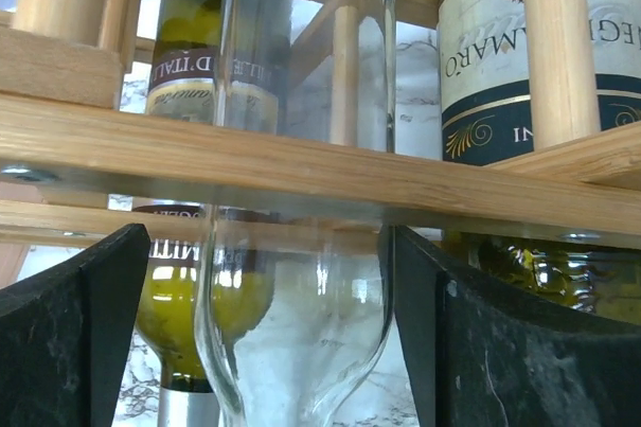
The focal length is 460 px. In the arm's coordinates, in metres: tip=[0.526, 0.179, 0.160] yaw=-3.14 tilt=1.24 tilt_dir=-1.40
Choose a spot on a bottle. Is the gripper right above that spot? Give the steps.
Bottle: at (625, 284)
Spot straight below the gripper: (267, 234)
Offset right in the image ≈ 0.098 m
Offset up in the image ≈ -0.019 m
Image right, in the arm's axes = (cos(yaw), sin(yaw)) = (cos(-3.14), sin(-3.14)) = (-1.000, -0.002)
Image up, in the arm's axes = (-sin(yaw), cos(yaw)) = (0.002, -1.000)
Move = offset right * image right + offset up * image up = 0.098 * (-1.000, -0.002) + (-0.019) * (0.002, -1.000) = (-0.098, 0.019) m
Target = tip + move = (0.526, 0.179) + (-0.098, 0.019) = (0.428, 0.198) m
Distance to move = sqrt((-0.098)^2 + 0.019^2) = 0.100 m
Lined up (within 0.02 m)? 0.100 >= 0.02, so no
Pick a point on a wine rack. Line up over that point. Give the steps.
Wine rack: at (4, 117)
Spot straight below the gripper: (267, 234)
Offset right in the image ≈ 0.015 m (measured in the arm's xy plane; from this camera angle, the point appears left of the landing spot)
Offset up in the image ≈ -0.005 m (measured in the arm's xy plane; from this camera angle, the point appears above the landing spot)
Image right, in the arm's axes = (cos(yaw), sin(yaw)) = (cos(-3.14), sin(-3.14)) = (-1.000, -0.002)
Image up, in the arm's axes = (-sin(yaw), cos(yaw)) = (0.002, -1.000)
Move = offset right * image right + offset up * image up = 0.015 * (-1.000, -0.002) + (-0.005) * (0.002, -1.000) = (-0.015, 0.005) m
Target = tip + move = (0.526, 0.179) + (-0.015, 0.005) = (0.511, 0.184) m
Distance to move = sqrt((-0.015)^2 + 0.005^2) = 0.016 m
Lined up to begin with (within 0.02 m)? 0.016 < 0.02, so yes
